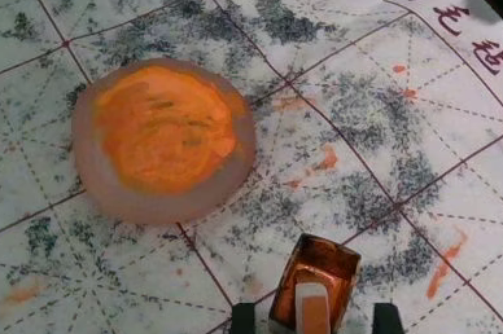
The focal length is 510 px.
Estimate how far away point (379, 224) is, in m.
0.260
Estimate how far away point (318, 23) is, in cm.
33.6
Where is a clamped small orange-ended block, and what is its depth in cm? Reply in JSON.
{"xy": [310, 291], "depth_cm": 16.1}
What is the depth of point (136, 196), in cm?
24.8
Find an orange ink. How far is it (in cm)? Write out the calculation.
Location: (162, 122)
Endpoints: (94, 121), (237, 139)
Span in the image = sqrt((237 - 94)**2 + (139 - 121)**2) = 144 px
True span ~ 7.6 cm
Depth = focal length * true span / span in the image = 510 * 7.6 / 144 = 26.9 cm
